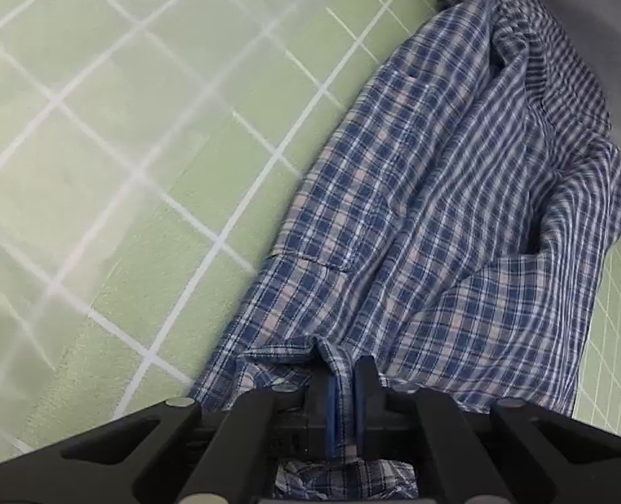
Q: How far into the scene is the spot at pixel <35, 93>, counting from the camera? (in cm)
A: 13.6 centimetres.
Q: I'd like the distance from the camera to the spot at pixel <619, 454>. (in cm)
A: 6.5 centimetres.
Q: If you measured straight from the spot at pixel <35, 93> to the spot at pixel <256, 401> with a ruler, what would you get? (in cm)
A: 12.4 centimetres.
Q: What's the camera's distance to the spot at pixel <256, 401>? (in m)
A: 0.095 metres.
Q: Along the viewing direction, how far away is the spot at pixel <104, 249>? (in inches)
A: 5.7 inches.
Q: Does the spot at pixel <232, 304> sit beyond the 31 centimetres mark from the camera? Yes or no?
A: No.
